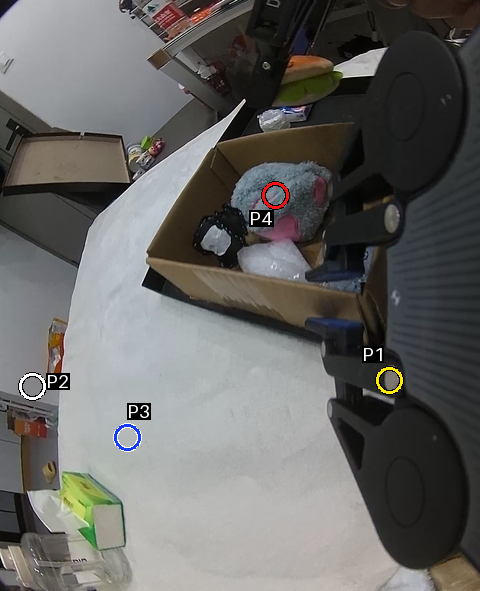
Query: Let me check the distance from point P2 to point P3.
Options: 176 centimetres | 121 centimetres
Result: 121 centimetres
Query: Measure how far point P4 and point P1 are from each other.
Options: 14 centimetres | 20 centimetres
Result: 20 centimetres
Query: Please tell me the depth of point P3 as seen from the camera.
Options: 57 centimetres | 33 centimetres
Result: 33 centimetres
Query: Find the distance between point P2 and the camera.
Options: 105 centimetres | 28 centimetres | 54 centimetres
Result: 105 centimetres
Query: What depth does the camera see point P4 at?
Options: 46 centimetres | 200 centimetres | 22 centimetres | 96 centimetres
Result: 22 centimetres
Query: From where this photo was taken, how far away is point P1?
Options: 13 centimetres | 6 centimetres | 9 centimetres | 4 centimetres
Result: 6 centimetres
